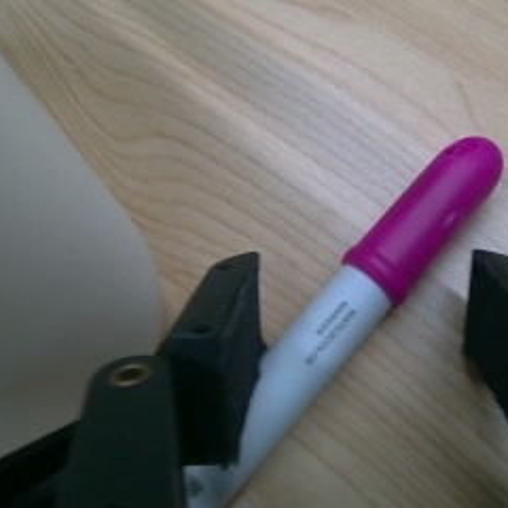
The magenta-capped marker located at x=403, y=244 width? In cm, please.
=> 1.3 centimeters
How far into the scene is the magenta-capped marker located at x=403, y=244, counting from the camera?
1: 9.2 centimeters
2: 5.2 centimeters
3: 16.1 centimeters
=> 1
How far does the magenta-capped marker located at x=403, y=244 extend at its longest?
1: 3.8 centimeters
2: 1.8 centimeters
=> 1
